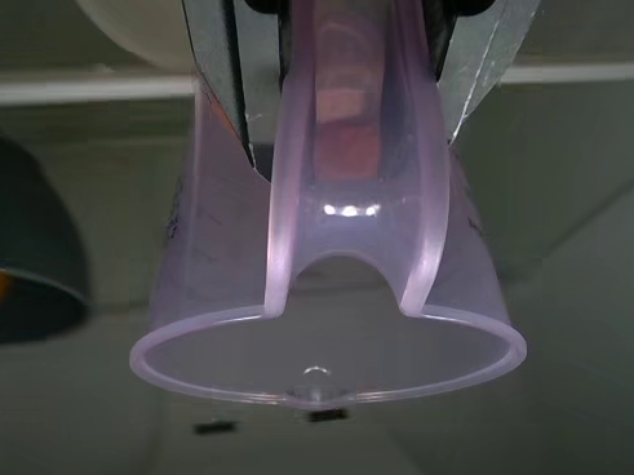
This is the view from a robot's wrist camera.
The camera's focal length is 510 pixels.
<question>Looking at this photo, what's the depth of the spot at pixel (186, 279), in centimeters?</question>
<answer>I'd say 9.3 cm.</answer>
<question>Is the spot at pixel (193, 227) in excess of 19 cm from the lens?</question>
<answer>Nope</answer>
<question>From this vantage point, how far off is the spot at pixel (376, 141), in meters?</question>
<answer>It's 0.078 m away.</answer>
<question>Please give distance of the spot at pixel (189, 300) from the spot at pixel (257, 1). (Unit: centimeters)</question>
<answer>It comes to 5.1 cm.</answer>
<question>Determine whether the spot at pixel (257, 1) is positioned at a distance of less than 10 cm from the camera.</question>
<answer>Yep</answer>
